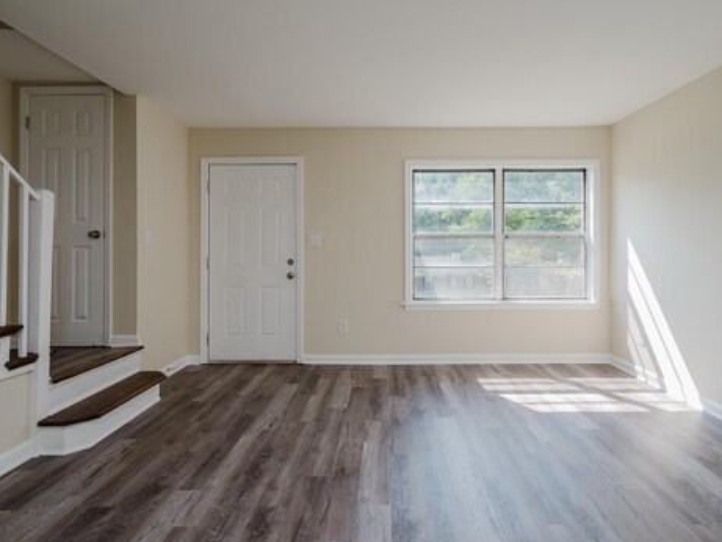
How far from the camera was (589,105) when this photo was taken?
4.29 m

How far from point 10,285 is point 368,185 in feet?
11.1

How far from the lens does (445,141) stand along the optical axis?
16.6 feet

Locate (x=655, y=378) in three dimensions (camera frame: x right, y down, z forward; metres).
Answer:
(2.63, 0.95, 4.25)

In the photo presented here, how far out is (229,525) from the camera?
2.08 meters

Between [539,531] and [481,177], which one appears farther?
[481,177]

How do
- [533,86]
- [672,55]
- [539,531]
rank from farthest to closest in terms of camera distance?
[533,86] → [672,55] → [539,531]

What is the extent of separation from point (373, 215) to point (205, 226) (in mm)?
1803

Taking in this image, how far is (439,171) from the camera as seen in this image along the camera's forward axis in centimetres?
511

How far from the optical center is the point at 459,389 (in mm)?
4142

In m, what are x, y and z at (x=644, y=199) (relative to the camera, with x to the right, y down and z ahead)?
(2.65, -0.67, 4.40)

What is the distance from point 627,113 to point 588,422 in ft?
9.90

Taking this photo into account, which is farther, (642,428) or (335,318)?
(335,318)

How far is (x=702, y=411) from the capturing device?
3613 millimetres

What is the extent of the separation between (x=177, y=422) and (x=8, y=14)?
270 cm

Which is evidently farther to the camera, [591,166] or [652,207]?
[591,166]

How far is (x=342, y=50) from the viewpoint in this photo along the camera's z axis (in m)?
3.12

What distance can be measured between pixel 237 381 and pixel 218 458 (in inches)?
66.5

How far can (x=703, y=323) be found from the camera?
3610mm

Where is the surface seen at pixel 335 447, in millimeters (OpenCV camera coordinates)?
(-153, 1069, 2910)

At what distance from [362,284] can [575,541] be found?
3.36 metres

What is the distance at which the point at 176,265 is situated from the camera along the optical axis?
4.82 m

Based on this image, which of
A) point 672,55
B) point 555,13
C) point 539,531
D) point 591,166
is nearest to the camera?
point 539,531
